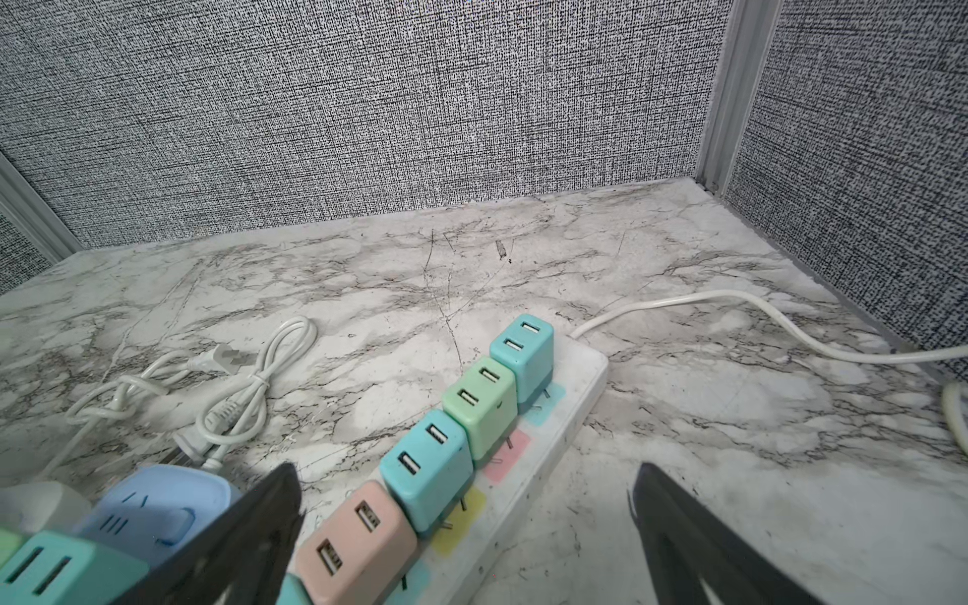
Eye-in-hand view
[request] How much do the fingers need to go left or right to get in line with the long white power strip at 571,397 in centimetres?
[reply] right by 6.6
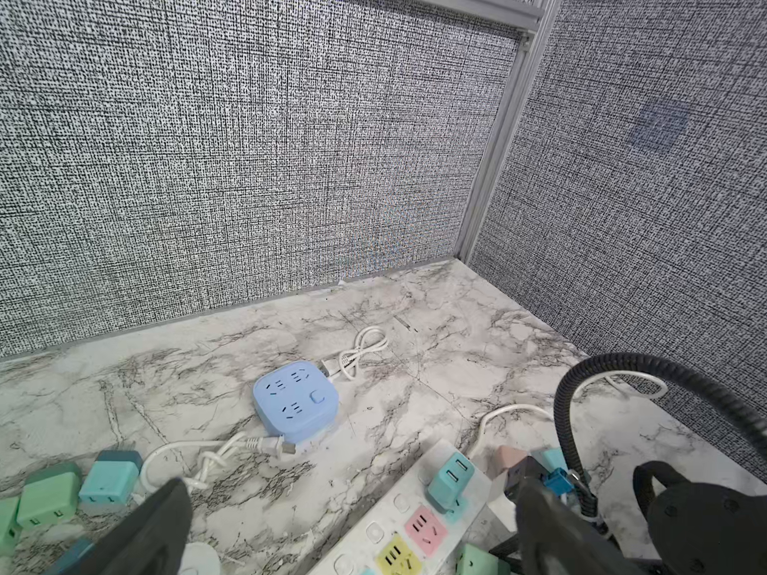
[request] How much do the fingers need to go left or right to get in line with the blue square socket block in centimetres?
[reply] left by 6.3
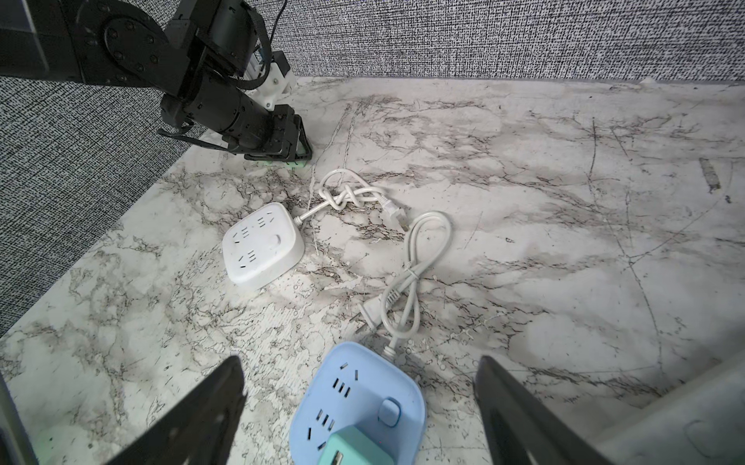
[request] How much do the fingers need to go left or right to get in line with the white square power strip at 262,246 in centimetres?
[reply] left by 13.5
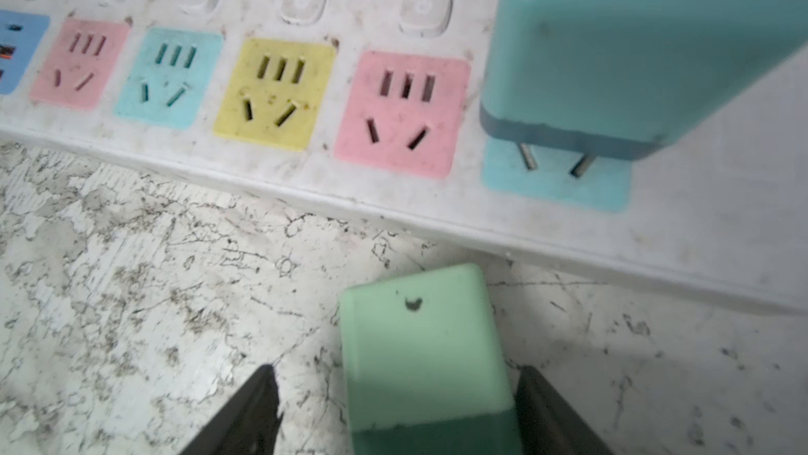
[request] How much do the fingers need to go left or right to get in line with the mint green plug at 427,353 in centimetres?
[reply] right by 0.6
